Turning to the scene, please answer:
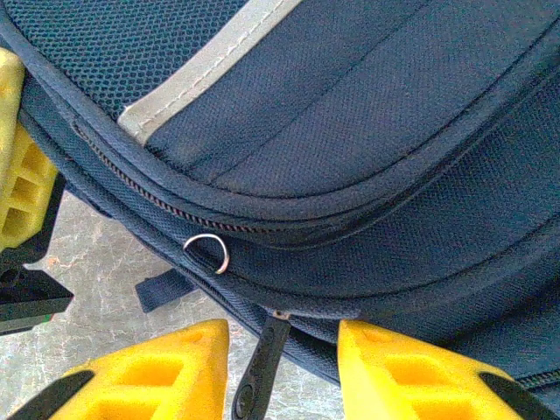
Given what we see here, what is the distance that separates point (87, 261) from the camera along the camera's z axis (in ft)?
1.160

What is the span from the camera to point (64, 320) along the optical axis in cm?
35.7

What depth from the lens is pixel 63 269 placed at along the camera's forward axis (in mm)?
368

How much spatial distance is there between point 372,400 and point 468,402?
0.052ft

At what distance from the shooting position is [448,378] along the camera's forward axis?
0.208 ft

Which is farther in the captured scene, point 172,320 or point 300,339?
point 172,320

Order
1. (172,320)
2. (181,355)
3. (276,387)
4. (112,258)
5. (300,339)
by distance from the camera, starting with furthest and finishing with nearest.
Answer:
1. (112,258)
2. (172,320)
3. (276,387)
4. (300,339)
5. (181,355)

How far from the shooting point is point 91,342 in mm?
335

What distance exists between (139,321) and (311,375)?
0.556 ft

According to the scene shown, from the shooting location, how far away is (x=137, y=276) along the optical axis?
0.321 metres

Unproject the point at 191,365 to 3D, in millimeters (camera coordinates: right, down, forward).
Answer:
(-18, 31, 67)

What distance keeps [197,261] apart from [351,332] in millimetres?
47

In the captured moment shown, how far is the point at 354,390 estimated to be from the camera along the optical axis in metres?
0.075

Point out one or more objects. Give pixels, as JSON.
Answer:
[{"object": "backpack", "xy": [367, 131]}, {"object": "small metal ring", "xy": [208, 252]}]

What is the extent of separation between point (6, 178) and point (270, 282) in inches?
3.92

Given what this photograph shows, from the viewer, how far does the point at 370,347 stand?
74mm

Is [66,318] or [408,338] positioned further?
[66,318]

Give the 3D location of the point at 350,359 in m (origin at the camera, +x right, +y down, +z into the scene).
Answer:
(0.016, 0.035, 0.079)
